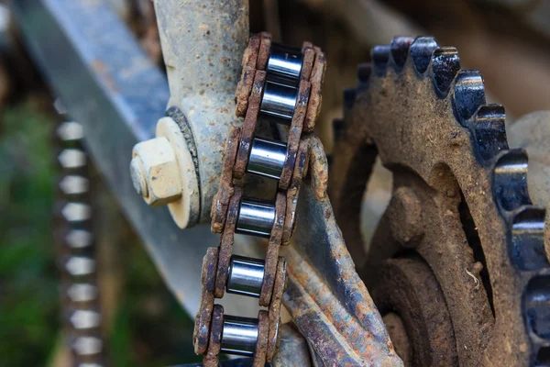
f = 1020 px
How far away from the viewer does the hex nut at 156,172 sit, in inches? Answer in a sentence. The camera sees the hex nut at 156,172 at a depth of 10.5 inches.
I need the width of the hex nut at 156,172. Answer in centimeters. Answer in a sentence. The real width of the hex nut at 156,172 is roughly 1.7 centimeters.
